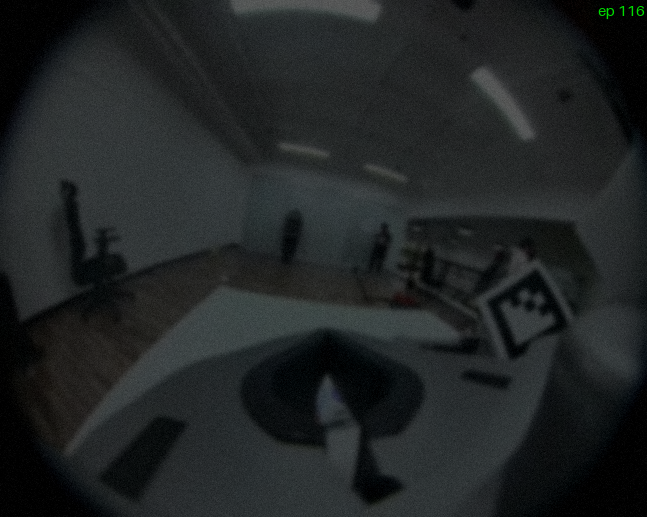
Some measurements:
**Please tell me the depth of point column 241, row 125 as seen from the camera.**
2.68 m

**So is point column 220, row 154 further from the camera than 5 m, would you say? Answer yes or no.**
No

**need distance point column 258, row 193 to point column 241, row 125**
1.96 m

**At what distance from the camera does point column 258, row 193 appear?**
4.25 m

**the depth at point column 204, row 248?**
2.90 m

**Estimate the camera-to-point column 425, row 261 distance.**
3.20 m

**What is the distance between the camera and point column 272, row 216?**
4.42 m

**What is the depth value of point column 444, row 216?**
3.28 m

